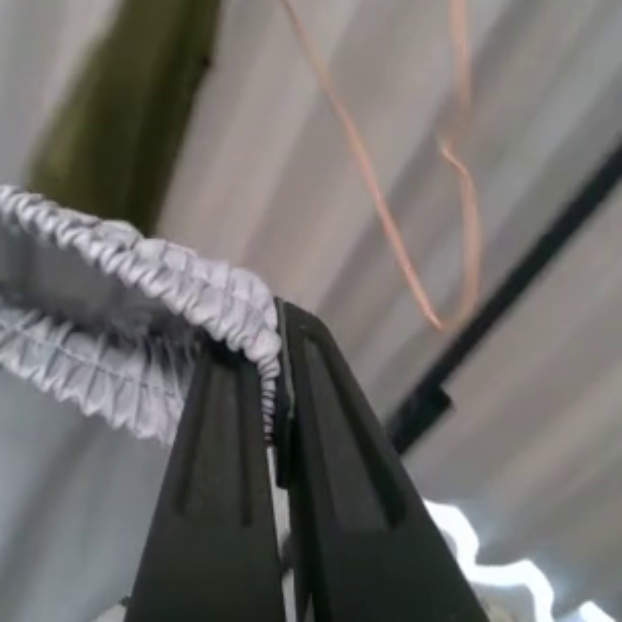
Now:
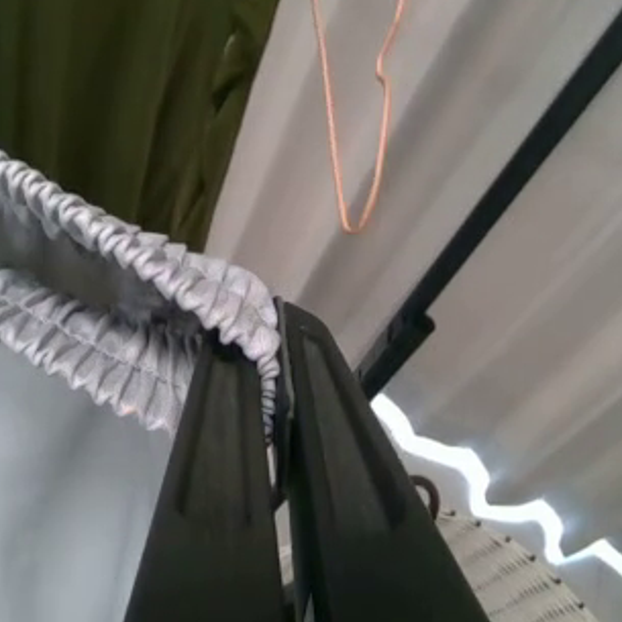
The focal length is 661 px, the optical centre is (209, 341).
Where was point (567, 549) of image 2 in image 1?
[558, 614]
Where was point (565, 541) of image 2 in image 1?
[556, 606]
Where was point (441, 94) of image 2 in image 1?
[432, 157]
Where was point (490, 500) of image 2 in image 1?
[479, 561]
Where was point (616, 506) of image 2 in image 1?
[609, 570]
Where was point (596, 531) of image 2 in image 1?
[587, 594]
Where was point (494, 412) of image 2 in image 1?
[483, 473]
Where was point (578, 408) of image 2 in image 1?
[568, 470]
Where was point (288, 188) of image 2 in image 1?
[276, 245]
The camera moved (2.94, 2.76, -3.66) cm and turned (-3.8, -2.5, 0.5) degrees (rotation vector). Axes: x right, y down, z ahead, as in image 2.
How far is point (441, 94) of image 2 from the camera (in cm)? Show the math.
Same point in image 1: (432, 157)
Lens distortion: small
Without the rotation = (432, 157) rotated by (3.8, 2.5, -0.5) degrees = (468, 103)
Disparity in x = 468 − 441 = 27 px
Pixels from centre = 468 − 209 = 259 px
Depth = (focal length × move right − pixels from centre × move ahead) / disparity = (661 × 2.94 − 259 × (-3.66)) / 27 = (1943.34 − (-947.94)) / 27 = 2891.28 / 27 = 107.1 cm
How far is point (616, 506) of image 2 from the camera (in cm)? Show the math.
Same point in image 1: (609, 570)
Lens distortion: too large to triangulate
Depth by eye ≈ 137.3 cm
